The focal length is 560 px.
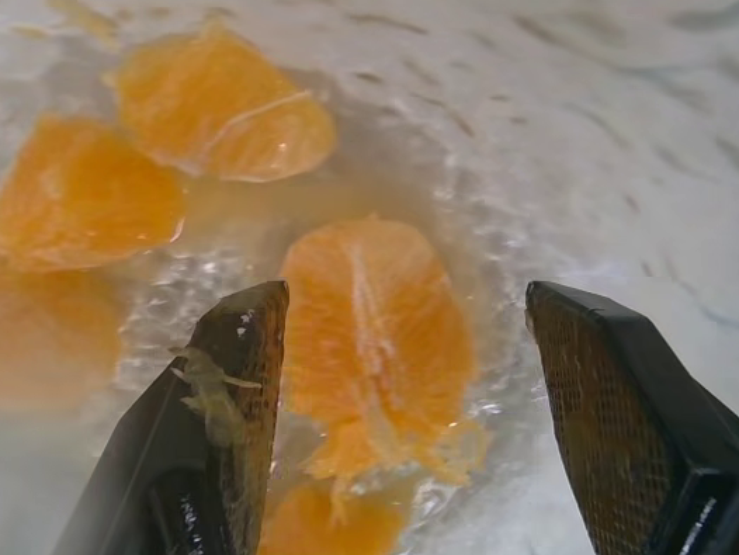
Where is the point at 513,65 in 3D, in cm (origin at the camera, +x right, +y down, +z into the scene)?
(3.0, -4.4, 11.3)

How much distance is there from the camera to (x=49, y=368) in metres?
0.11

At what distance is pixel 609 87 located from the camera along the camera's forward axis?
0.377 feet

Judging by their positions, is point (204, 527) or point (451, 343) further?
point (451, 343)

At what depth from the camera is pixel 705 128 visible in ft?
0.39

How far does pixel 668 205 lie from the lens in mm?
123

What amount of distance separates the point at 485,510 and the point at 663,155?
96 mm

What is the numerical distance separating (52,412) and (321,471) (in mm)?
64

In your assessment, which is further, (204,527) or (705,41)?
(705,41)

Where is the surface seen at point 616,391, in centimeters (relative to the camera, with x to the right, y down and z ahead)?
(3.2, 1.5, 7.4)

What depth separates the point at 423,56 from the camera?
11.2 cm

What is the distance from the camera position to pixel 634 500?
0.231ft

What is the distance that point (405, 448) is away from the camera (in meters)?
0.12

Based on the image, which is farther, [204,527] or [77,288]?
[77,288]

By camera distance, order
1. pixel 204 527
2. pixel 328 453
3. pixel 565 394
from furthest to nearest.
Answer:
pixel 328 453, pixel 565 394, pixel 204 527

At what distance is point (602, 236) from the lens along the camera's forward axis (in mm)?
124

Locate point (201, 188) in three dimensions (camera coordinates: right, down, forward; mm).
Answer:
(-35, -18, 112)

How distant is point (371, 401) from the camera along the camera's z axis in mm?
110

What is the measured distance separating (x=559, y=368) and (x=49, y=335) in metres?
0.10

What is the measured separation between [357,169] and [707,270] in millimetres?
84

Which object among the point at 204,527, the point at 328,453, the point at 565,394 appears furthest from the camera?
the point at 328,453

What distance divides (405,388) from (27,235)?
0.244ft

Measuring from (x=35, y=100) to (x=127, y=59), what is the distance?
0.02 metres
